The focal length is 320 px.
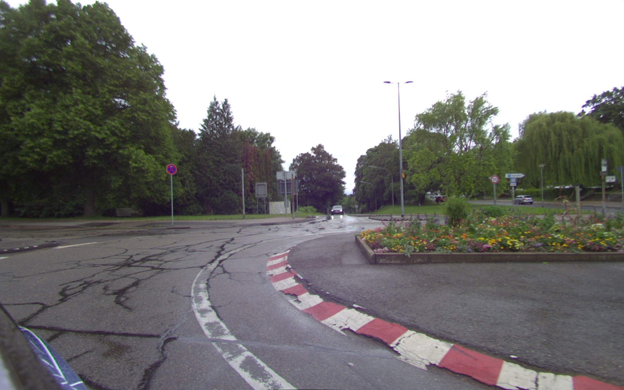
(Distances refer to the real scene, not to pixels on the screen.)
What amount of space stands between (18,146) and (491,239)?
3002 cm

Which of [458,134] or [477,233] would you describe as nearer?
[477,233]

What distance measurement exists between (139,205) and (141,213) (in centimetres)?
97

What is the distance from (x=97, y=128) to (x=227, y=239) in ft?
56.0

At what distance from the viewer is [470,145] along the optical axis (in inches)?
1734

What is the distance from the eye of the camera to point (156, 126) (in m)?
24.5

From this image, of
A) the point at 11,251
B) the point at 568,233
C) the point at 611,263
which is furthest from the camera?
the point at 11,251

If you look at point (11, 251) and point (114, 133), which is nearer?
point (11, 251)

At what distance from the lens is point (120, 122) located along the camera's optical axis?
23.1 meters

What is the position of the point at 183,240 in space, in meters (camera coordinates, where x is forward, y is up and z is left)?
(11.31, -1.59, 4.31)

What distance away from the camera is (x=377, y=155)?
7994 centimetres

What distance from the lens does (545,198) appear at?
61210 mm

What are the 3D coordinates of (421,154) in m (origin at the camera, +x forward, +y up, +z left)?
(41.94, 4.95, -14.78)

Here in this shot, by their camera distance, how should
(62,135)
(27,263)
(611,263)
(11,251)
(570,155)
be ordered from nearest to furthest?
(611,263) → (27,263) → (11,251) → (62,135) → (570,155)

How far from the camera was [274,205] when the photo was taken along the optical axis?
43104mm

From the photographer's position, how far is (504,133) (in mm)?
44044

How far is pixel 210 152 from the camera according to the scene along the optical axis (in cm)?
3590

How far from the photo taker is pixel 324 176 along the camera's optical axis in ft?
249

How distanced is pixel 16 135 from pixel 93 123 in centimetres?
668

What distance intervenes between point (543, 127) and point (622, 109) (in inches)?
780

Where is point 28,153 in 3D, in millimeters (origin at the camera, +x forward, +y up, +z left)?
(20464, 2448, 17568)

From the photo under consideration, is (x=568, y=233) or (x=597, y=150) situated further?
(x=597, y=150)

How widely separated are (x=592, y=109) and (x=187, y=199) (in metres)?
72.2
